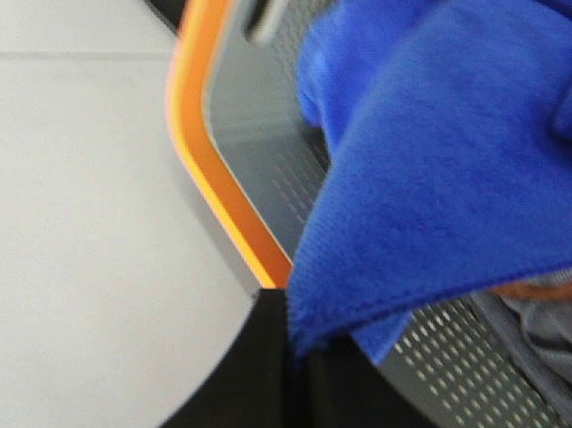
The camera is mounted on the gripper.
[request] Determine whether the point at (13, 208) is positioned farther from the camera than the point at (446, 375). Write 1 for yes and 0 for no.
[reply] 1
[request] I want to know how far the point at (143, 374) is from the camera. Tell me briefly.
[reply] Roughly 43.9 centimetres.
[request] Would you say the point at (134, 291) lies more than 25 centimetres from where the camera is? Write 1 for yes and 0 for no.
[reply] 1
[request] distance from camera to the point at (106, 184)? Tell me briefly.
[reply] Approximately 53.1 centimetres.
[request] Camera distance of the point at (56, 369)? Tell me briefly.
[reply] 41.4 centimetres.
